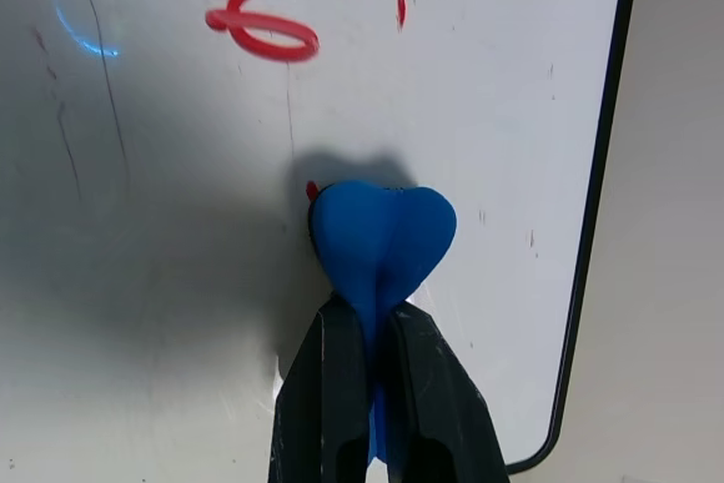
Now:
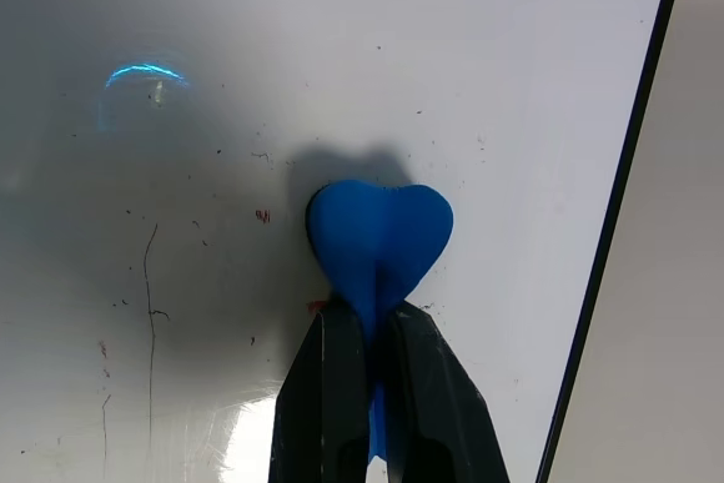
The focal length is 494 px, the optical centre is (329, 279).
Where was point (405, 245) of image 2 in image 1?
moved
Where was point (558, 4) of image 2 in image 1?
out of view
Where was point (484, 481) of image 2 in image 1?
on the gripper
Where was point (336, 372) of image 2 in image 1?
on the gripper
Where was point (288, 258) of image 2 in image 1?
moved
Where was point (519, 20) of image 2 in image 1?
out of view
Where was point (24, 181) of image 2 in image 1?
out of view
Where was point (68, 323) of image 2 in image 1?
out of view
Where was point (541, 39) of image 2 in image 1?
out of view
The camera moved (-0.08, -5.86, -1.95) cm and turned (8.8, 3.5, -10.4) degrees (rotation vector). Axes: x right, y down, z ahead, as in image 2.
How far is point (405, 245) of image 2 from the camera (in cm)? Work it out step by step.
Match in image 1: it moved, so can't triangulate
Estimated depth ≈ 12.1 cm
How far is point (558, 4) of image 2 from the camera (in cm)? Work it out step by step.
Match in image 1: out of view, so can't triangulate
Estimated depth ≈ 14.2 cm
